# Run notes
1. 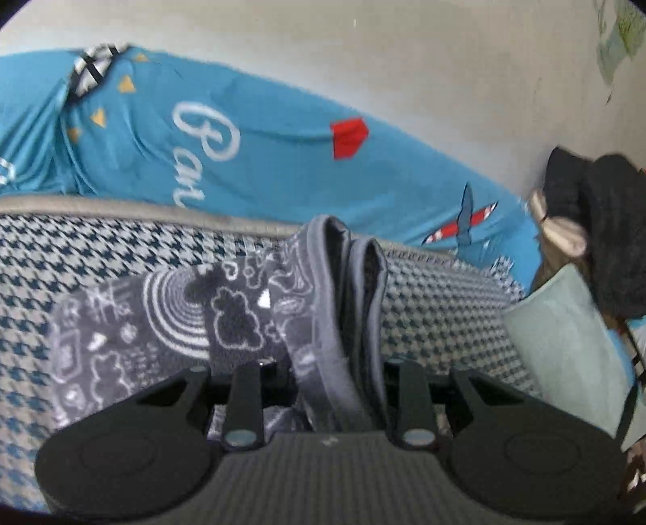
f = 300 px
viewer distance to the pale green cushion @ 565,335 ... 401 mm
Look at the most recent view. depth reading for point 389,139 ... 369 mm
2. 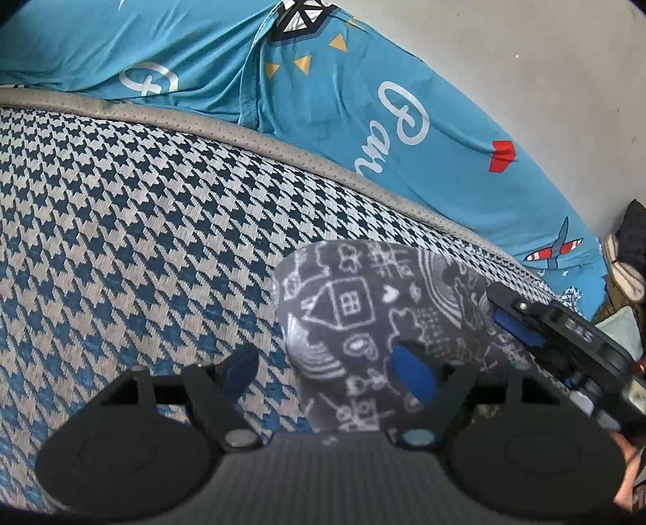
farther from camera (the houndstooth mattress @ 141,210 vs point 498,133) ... point 498,133
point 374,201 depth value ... 346 mm
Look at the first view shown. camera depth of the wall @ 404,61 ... 343 mm
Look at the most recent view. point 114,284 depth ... 155 mm
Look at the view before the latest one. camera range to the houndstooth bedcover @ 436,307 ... 427 mm
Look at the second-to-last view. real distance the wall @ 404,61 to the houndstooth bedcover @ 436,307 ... 372 mm
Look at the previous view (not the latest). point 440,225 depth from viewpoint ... 469 mm
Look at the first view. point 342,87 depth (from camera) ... 358 mm
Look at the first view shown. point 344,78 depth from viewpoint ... 350 mm
